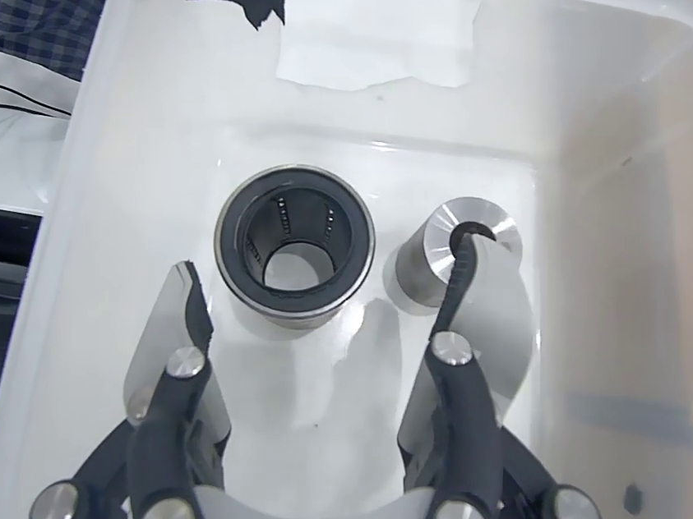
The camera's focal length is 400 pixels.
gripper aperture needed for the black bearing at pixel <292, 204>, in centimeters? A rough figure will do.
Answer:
5 centimeters
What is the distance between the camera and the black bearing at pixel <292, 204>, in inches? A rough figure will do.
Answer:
5 inches
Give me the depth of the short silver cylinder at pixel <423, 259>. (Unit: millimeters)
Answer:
148 millimeters
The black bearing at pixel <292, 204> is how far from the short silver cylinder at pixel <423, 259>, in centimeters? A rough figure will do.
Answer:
5 centimeters
